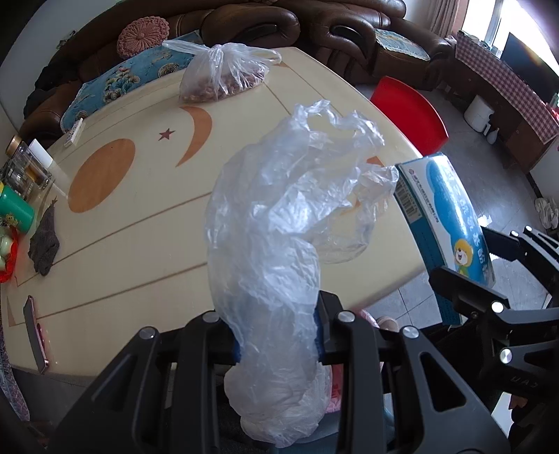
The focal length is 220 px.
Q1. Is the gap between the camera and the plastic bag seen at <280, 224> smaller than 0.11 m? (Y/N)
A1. Y

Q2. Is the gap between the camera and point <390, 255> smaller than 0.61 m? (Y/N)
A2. Y

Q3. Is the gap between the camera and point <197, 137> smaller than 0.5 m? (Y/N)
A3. Y

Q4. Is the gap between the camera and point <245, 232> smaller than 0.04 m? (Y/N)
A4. N

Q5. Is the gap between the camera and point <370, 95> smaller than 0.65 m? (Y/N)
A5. N

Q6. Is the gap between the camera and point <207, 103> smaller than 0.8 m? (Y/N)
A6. Y

